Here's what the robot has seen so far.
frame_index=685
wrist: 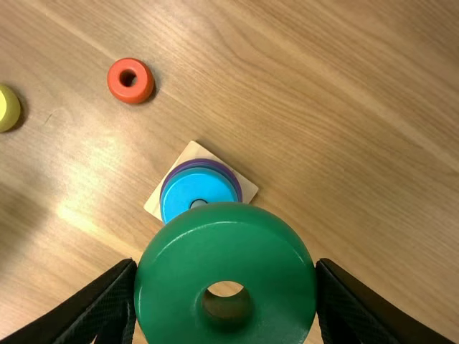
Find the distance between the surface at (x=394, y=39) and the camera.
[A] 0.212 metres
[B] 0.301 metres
[B]
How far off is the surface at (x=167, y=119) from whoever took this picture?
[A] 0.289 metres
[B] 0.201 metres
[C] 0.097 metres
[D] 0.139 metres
[A]
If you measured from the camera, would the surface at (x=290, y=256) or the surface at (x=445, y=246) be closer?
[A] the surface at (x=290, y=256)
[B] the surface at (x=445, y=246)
[A]
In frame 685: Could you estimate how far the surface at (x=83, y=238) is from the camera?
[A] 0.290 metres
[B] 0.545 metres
[A]
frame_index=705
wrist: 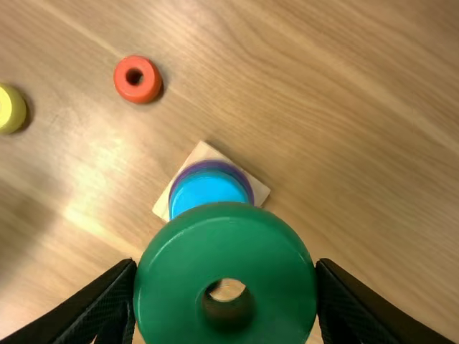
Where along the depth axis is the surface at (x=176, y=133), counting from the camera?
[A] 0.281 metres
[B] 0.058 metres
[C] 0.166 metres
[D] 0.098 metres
[A]
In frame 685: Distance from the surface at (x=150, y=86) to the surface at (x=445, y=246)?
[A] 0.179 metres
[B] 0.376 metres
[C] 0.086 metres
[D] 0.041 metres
[B]
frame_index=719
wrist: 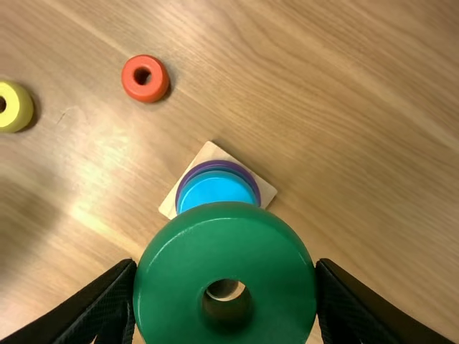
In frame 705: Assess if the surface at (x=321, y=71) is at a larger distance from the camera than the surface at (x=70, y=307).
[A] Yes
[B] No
[A]
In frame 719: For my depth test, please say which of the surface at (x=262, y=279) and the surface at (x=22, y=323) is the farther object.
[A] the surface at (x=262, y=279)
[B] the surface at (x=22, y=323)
[B]
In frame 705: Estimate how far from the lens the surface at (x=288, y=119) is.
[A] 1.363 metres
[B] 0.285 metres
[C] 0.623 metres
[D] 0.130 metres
[B]
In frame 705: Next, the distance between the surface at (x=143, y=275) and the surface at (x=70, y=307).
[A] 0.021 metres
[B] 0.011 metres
[A]
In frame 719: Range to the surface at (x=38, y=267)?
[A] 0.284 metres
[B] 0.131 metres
[A]
